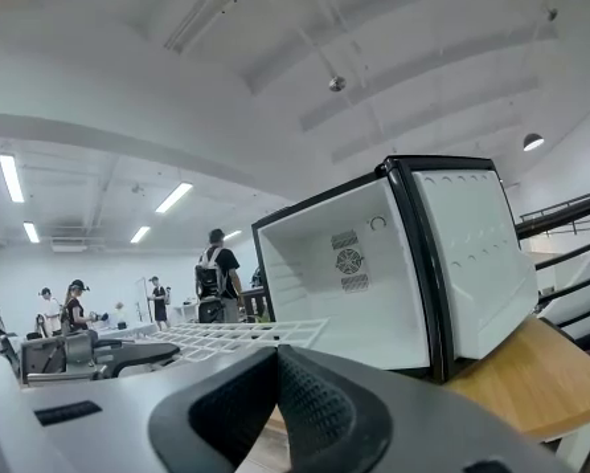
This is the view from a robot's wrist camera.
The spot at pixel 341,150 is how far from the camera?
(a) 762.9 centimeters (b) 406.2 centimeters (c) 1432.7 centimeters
b
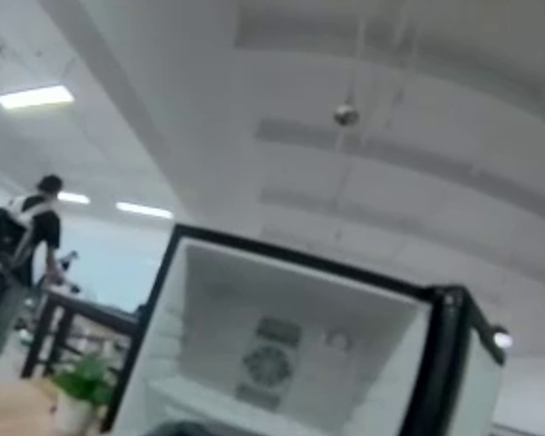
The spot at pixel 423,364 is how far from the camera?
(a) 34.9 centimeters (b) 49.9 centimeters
a
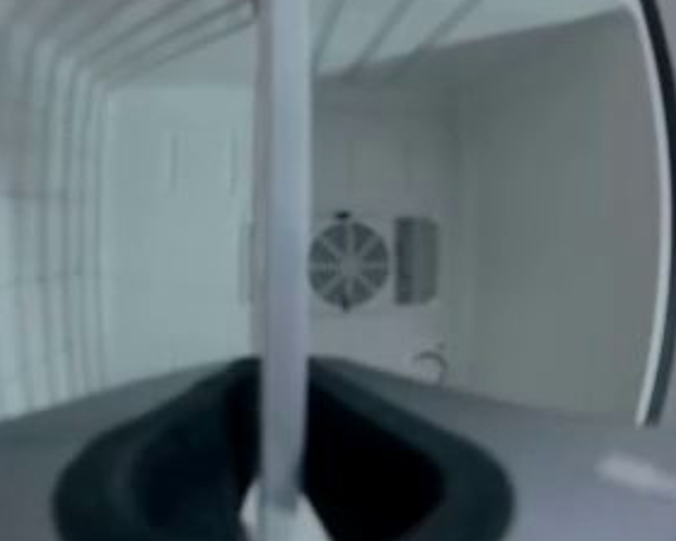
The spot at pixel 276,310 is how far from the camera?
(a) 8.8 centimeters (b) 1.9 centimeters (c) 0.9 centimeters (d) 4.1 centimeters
a
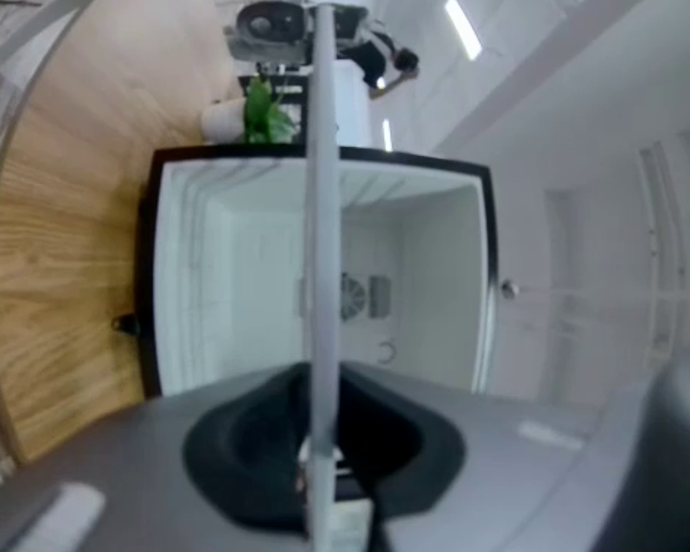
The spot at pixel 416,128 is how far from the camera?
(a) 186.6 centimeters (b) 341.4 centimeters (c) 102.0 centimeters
b
